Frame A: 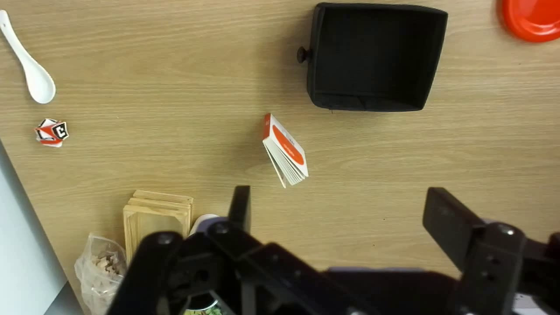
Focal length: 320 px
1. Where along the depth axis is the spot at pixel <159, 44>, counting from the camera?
19.2 inches
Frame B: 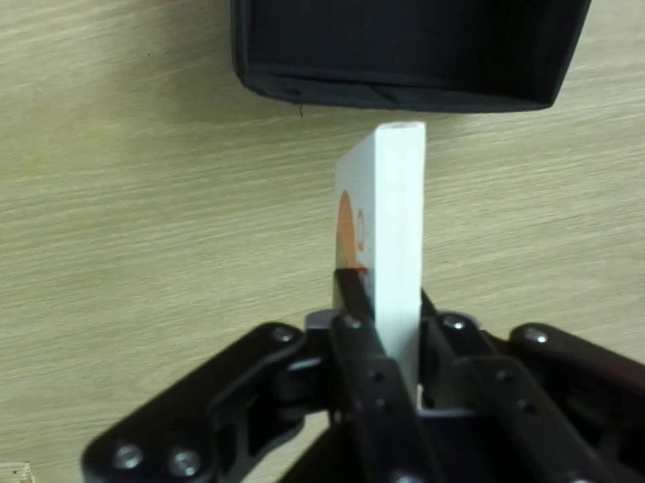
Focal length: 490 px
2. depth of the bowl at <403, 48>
11.7 inches
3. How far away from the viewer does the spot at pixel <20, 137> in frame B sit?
11.2 inches
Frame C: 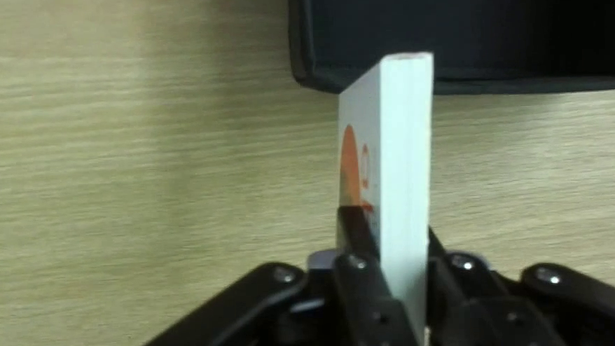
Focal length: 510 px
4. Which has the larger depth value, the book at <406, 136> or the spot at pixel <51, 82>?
the spot at pixel <51, 82>
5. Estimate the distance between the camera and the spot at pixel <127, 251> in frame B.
12.7 inches
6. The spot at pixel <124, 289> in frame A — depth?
3.4 inches
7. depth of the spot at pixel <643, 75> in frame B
13.1 inches
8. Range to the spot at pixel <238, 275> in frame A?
3.9 inches
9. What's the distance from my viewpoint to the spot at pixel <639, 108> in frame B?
13.5 inches
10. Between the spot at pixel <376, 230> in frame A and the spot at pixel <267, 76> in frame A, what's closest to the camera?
the spot at pixel <267, 76> in frame A
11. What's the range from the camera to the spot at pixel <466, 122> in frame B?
12.9 inches
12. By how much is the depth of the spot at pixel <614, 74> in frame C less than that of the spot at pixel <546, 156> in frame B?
3.5 inches
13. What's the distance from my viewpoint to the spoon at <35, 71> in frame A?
19.7 inches
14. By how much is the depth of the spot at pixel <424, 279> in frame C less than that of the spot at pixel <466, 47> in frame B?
6.4 inches
